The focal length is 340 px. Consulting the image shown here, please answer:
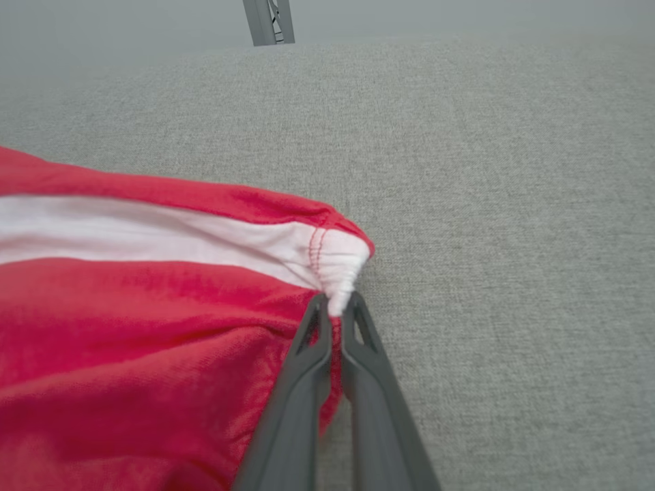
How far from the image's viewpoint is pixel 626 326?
112mm

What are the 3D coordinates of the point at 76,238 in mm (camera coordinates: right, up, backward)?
(-107, 3, -143)

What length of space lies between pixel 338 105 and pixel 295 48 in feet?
0.381

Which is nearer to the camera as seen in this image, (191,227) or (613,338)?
(613,338)

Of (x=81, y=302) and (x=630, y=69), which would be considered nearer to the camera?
(x=81, y=302)

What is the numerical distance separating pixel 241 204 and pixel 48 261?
83mm

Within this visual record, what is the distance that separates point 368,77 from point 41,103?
23.2cm

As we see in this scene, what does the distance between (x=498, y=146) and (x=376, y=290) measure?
0.109 meters

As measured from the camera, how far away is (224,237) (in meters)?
0.138

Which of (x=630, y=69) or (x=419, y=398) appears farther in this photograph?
(x=630, y=69)

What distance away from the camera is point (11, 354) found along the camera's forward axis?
0.111 m

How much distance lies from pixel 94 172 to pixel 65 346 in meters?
0.085

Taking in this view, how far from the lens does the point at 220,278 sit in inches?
4.99

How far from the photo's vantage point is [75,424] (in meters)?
0.095

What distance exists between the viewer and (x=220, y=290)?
0.125m

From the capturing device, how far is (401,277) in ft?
0.422

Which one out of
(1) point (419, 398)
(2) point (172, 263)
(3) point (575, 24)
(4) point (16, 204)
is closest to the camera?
(1) point (419, 398)

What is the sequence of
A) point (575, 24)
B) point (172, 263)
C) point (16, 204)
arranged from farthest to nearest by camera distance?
point (575, 24) → point (16, 204) → point (172, 263)

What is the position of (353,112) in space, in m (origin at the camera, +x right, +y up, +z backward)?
(0.015, 0.078, -0.203)

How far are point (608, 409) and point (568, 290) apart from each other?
1.65 inches

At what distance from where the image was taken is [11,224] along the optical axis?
0.485 ft

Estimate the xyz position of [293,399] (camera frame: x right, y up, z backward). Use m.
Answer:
(-0.007, -0.030, -0.064)

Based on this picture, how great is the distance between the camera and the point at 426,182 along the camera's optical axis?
0.527 feet
